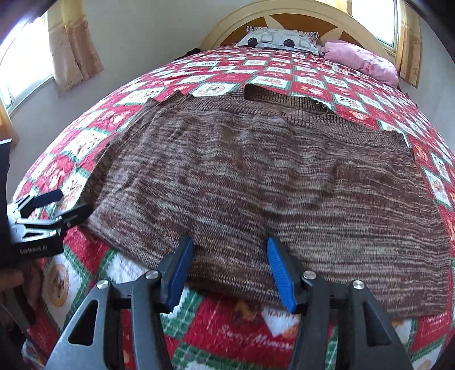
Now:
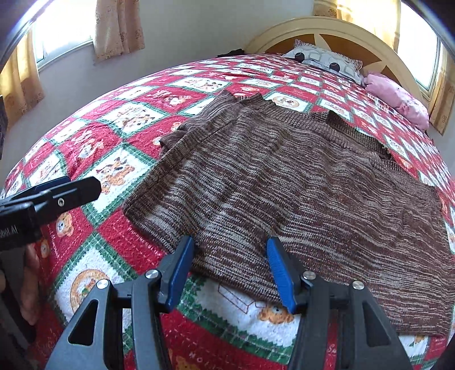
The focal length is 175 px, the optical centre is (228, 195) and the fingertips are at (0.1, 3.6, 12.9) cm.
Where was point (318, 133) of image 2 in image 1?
[225, 110]
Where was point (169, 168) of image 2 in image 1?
[97, 179]
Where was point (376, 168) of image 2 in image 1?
[296, 125]
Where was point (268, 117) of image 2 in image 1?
[181, 110]
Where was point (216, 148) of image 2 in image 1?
[128, 153]
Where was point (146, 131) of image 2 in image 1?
[92, 153]
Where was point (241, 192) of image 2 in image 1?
[139, 178]
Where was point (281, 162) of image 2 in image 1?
[179, 146]
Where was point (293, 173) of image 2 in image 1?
[187, 152]
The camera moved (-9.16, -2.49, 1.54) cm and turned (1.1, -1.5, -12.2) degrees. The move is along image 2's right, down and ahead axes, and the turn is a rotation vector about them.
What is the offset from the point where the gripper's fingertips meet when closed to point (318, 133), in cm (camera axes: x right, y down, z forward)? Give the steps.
In image 1: (225, 110)
Lens distortion: too large to triangulate
Depth ≈ 20.1 cm
Right of the camera ≈ 11.9 cm
Down from the camera ≈ -8.3 cm
Offset = (right, down, depth) − fingertips = (11.9, -8.3, 20.1) − (0.1, 3.6, 12.9) = (11.8, -11.9, 7.2) cm
Between the fingers? no
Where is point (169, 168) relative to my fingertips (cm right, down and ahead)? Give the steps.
In image 1: (97, 179)
Lens distortion: too large to triangulate
Depth ≈ 14.9 cm
Right of the camera ≈ -5.3 cm
Down from the camera ≈ -2.4 cm
Offset = (right, down, depth) − fingertips = (-5.3, -2.4, 14.9) − (0.1, 3.6, 12.9) = (-5.4, -6.0, 2.0) cm
Between the fingers? no
